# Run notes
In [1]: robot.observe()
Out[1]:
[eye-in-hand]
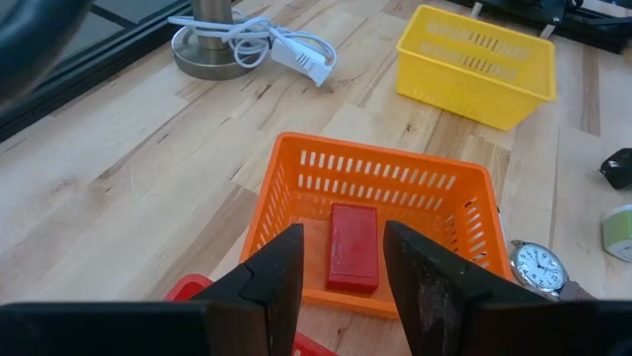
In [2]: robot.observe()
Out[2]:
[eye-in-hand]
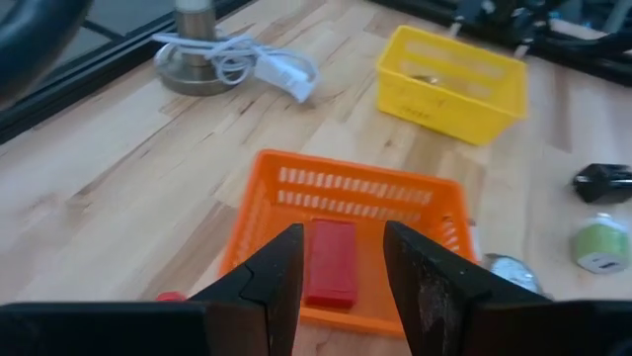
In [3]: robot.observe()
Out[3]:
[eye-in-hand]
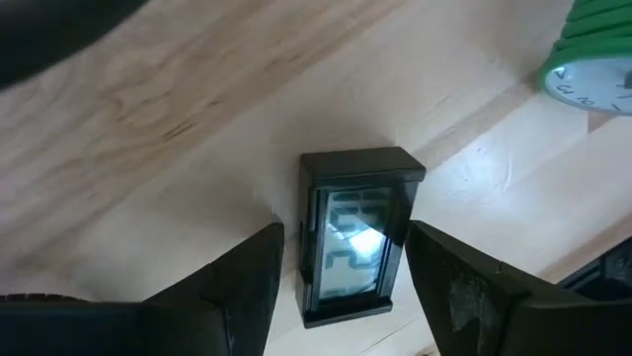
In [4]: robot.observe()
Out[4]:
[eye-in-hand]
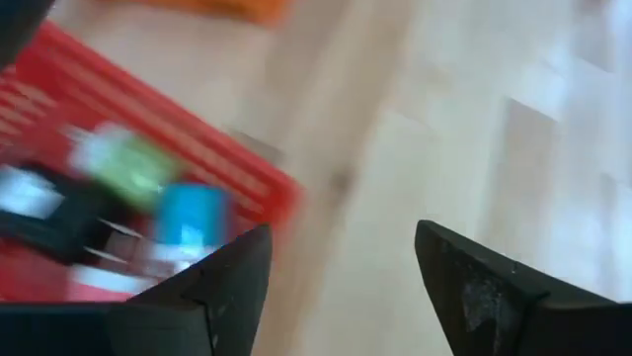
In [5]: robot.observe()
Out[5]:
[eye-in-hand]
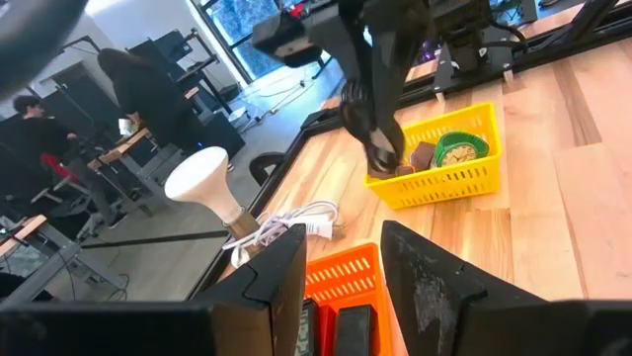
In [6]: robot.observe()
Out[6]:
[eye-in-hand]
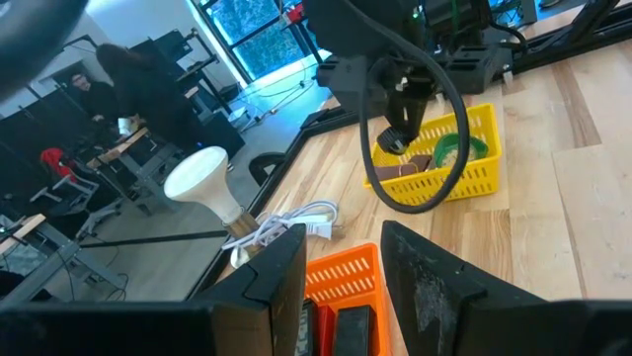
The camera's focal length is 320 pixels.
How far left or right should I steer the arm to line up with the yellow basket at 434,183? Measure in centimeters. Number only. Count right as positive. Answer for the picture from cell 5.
11.8
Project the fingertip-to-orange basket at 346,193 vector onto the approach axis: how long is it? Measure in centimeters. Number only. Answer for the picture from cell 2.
14.1
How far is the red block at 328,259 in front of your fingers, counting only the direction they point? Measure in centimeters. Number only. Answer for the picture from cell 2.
10.2
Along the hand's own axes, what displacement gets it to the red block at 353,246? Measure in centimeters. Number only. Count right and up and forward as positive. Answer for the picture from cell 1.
1.4, -6.6, 10.1
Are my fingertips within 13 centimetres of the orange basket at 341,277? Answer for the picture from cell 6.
no
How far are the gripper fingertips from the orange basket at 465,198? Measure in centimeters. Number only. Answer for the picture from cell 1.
16.4
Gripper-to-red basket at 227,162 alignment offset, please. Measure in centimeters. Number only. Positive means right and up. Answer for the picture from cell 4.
-4.9, 1.6
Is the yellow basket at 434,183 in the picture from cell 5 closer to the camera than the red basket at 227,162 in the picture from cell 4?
no
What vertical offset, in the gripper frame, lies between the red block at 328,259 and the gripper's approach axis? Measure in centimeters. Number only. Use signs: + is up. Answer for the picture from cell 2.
-7.7
